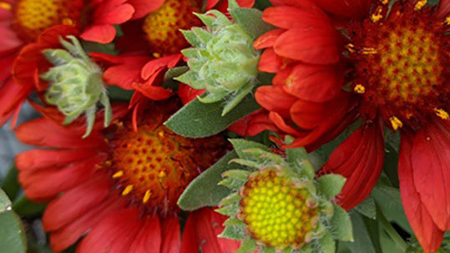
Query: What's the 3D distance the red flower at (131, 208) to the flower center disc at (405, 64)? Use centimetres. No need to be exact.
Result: 8 centimetres
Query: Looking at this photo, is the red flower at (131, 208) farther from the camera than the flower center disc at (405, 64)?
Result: Yes
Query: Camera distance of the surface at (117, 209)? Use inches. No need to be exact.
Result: 9 inches
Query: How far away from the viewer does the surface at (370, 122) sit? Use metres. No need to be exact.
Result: 0.19 metres
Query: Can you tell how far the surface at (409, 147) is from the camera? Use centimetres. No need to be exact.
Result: 19 centimetres
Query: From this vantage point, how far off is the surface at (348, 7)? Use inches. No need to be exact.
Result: 8 inches
